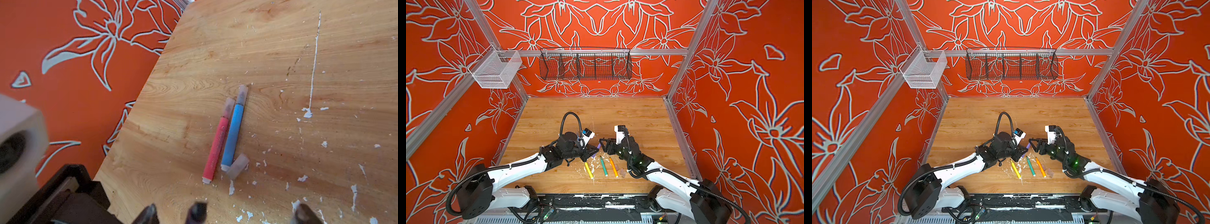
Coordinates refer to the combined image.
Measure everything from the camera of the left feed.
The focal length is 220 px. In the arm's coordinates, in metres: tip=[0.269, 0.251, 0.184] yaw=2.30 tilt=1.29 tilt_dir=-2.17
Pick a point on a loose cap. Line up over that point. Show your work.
Loose cap: pixel (238, 166)
Where the gripper would land: (223, 216)
Gap right in the picture ≈ -0.107 m (as if seen from straight overhead; perspective puts the point's pixel right of the landing spot)
Gap up in the picture ≈ 0.107 m
Picture right, in the arm's axes = (cos(yaw), sin(yaw)) = (cos(2.30), sin(2.30)) = (-0.666, 0.746)
Picture up, in the arm's axes = (-sin(yaw), cos(yaw)) = (-0.746, -0.666)
Move = gap right × picture right + gap up × picture up = -0.107 × (-0.666, 0.746) + 0.107 × (-0.746, -0.666) = (-0.009, -0.151) m
New position = tip + move = (0.269, 0.251) + (-0.009, -0.151) = (0.260, 0.100) m
Length of the move = √((-0.009)² + (-0.151)²) = 0.151 m
Already lined up (within 0.02 m)? 0.151 ≥ 0.02, so no
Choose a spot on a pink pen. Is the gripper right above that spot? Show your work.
Pink pen: pixel (218, 144)
Where the gripper would land: (223, 216)
Gap right in the picture ≈ -0.142 m
Gap up in the picture ≈ 0.149 m
Picture right, in the arm's axes = (cos(yaw), sin(yaw)) = (cos(2.30), sin(2.30)) = (-0.666, 0.746)
Picture up, in the arm's axes = (-sin(yaw), cos(yaw)) = (-0.746, -0.666)
Move = gap right × picture right + gap up × picture up = -0.142 × (-0.666, 0.746) + 0.149 × (-0.746, -0.666) = (-0.017, -0.205) m
New position = tip + move = (0.269, 0.251) + (-0.017, -0.205) = (0.252, 0.046) m
Length of the move = √((-0.017)² + (-0.205)²) = 0.206 m
Lined up (within 0.02 m)? 0.206 ≥ 0.02, so no
